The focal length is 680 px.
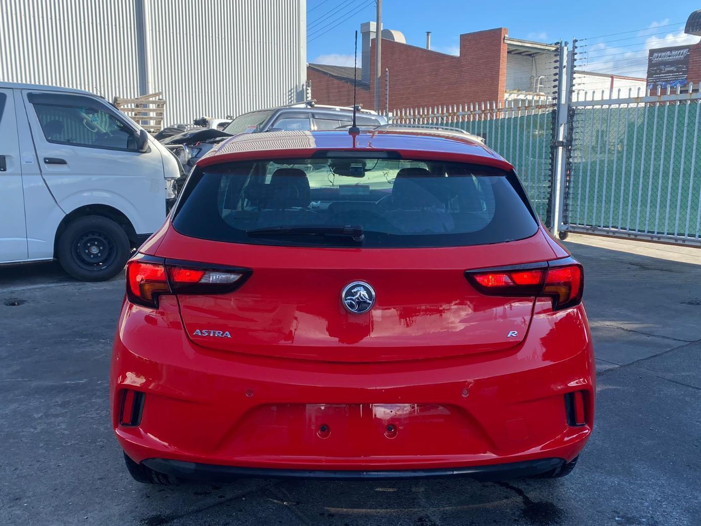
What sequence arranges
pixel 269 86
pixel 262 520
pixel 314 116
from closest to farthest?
pixel 262 520 → pixel 314 116 → pixel 269 86

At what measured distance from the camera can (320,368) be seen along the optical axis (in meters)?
2.37

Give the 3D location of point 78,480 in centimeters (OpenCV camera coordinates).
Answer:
(-127, 102, 317)

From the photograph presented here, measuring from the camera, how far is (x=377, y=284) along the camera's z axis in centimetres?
237

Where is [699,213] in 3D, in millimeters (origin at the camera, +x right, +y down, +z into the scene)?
(4843, -689, 9358)

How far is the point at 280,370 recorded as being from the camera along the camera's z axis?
7.77 ft

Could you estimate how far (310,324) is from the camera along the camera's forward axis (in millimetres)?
2384

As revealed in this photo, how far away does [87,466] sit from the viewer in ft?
10.9

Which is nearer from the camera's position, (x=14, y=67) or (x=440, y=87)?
(x=14, y=67)

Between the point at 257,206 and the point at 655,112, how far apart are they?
28.4 feet

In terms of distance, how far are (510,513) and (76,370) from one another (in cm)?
312

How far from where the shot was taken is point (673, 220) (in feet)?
31.9

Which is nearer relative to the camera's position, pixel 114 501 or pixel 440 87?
pixel 114 501

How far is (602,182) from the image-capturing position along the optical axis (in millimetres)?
10590

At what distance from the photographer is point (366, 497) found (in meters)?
3.06

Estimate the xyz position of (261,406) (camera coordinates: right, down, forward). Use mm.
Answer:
(-311, 503, 2365)

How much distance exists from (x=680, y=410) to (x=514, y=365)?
7.50 feet

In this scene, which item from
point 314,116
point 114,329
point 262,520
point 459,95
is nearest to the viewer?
point 262,520

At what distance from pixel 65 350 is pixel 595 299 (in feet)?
16.5

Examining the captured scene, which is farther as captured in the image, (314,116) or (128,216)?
(314,116)

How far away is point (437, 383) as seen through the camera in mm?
2355

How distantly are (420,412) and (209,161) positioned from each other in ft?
4.41

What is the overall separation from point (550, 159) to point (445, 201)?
9.27 m
